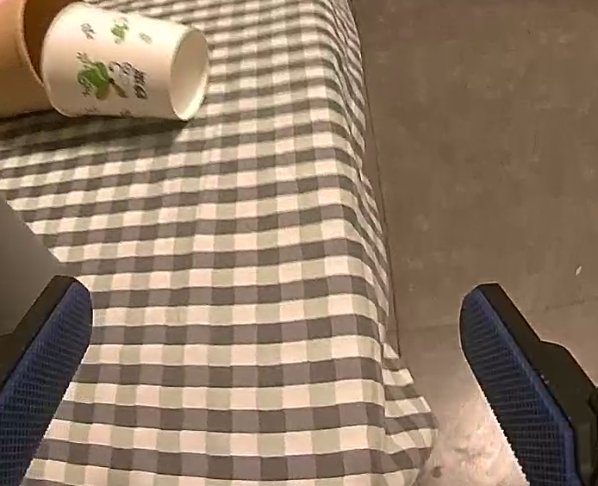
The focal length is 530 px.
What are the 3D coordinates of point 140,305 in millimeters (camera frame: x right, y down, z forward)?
(-72, 30, 235)

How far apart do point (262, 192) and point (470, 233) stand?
24.68 inches

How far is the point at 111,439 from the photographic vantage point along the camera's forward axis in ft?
0.655

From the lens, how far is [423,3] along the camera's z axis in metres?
1.182

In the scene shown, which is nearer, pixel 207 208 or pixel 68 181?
pixel 207 208

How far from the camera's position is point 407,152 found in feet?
3.063

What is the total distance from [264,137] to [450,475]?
53.9 centimetres

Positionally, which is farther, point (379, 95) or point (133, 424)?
point (379, 95)

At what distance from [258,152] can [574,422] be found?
22.6 cm

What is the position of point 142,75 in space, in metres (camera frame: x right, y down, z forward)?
(-0.083, -0.087, 0.263)

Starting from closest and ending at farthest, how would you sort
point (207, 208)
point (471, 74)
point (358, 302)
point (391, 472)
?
point (391, 472)
point (358, 302)
point (207, 208)
point (471, 74)

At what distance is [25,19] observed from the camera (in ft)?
0.892

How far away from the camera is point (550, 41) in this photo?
103.4cm

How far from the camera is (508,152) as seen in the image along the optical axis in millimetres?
889

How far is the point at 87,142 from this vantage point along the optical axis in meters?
0.307

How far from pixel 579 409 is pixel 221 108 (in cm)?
26.6

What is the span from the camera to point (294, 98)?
29.5 centimetres

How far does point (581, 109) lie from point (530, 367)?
0.999 metres

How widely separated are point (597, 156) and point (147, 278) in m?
0.867

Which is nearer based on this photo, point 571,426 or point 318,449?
point 571,426

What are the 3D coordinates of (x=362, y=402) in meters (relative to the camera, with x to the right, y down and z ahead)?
(0.024, 0.061, 0.194)

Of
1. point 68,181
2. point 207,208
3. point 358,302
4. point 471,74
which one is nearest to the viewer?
point 358,302

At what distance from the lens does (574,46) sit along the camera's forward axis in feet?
3.312
